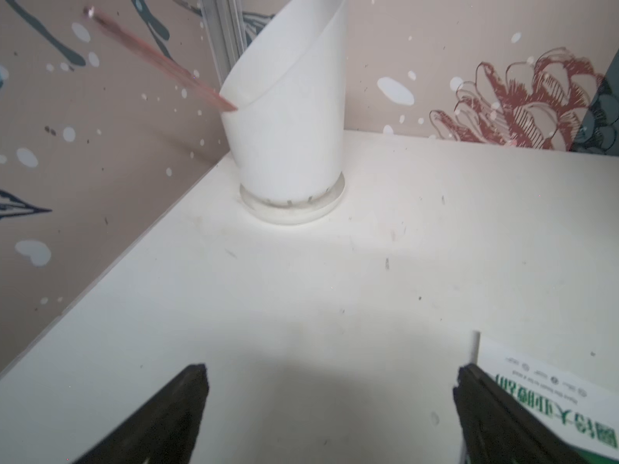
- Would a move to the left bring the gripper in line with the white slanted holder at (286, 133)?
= yes
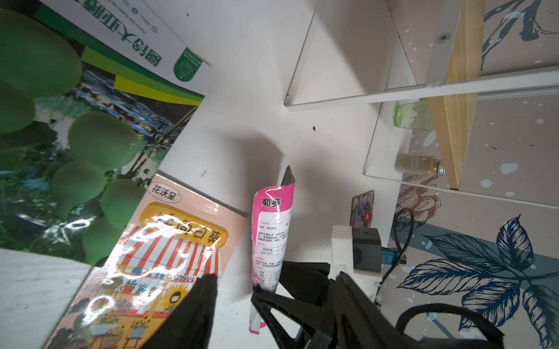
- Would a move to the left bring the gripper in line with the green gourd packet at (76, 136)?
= yes
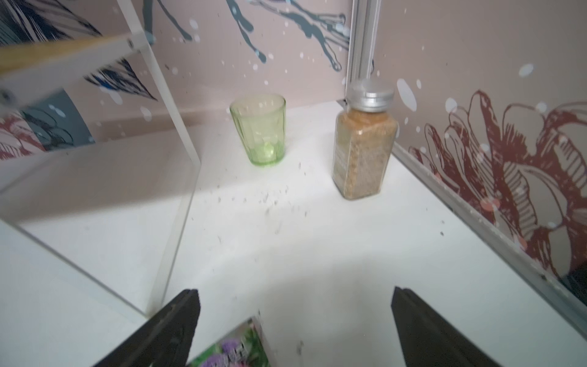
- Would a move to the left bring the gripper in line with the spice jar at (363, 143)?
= no
